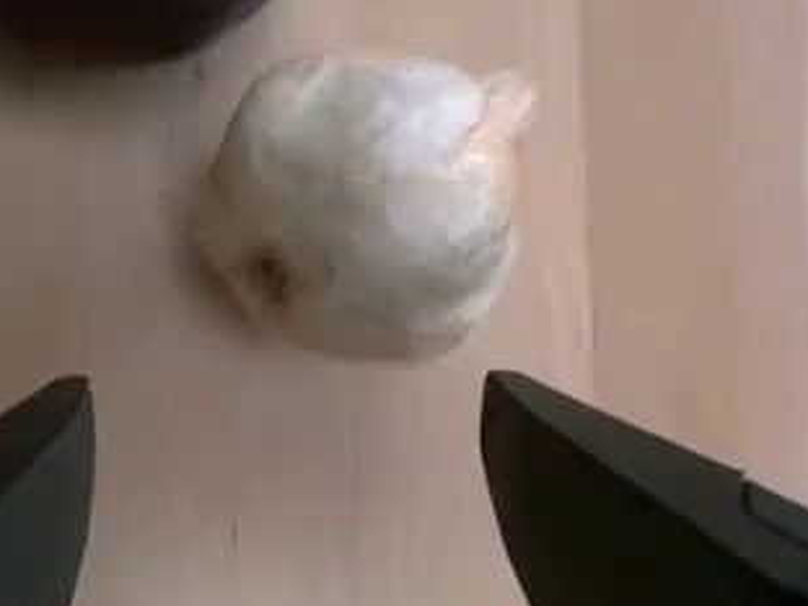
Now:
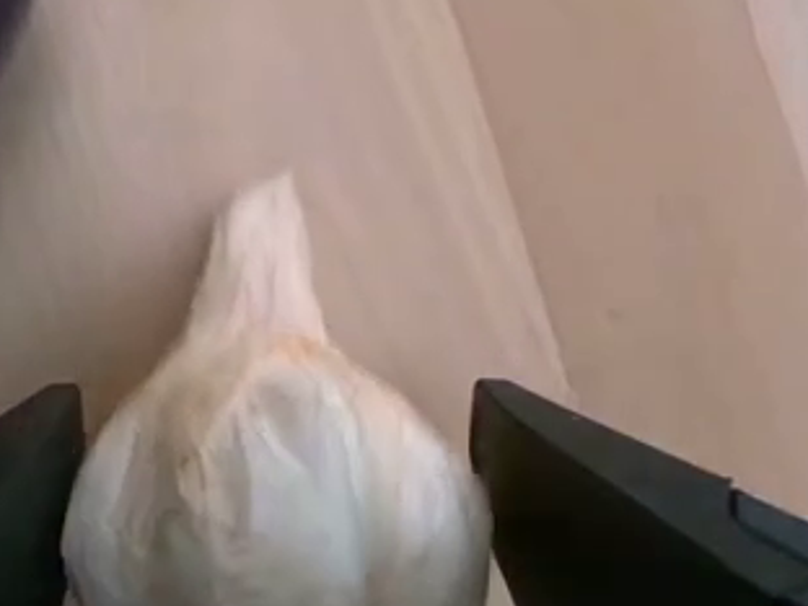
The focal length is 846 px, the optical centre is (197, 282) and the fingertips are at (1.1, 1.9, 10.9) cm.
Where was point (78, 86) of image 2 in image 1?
[286, 43]
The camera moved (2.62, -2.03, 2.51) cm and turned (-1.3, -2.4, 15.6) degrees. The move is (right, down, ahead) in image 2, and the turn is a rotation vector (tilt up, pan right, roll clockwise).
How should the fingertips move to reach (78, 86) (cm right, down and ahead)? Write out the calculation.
In image 1: (286, 43)
Lens distortion: small
With the camera's turn undone = (286, 43) rotated by (1.3, 2.4, -15.6) degrees = (251, 1)
Disparity in x = 251 - 78 = 173 px
Pixels from centre = 251 - 197 = 54 px
Depth = (focal length × move right - pixels from centre × move ahead) / disparity = (846 × 2.62 - 54 × 2.51) / 173 = (2216.52 - 135.54) / 173 = 2080.98 / 173 = 12.0 cm
Right of the camera = (x - centre x) × depth / focal length = (78 - 197) × 12.0 / 846 = -1.7 cm
Down from the camera = (y - centre y) × depth / focal length = (86 - 282) × 12.0 / 846 = -2.8 cm
Offset = (right, down, depth) - fingertips = (-1.7, -2.8, 12.0) - (1.1, 1.9, 10.9) = (-2.8, -4.7, 1.1) cm
If I closed now, would that point be between the fingertips? no
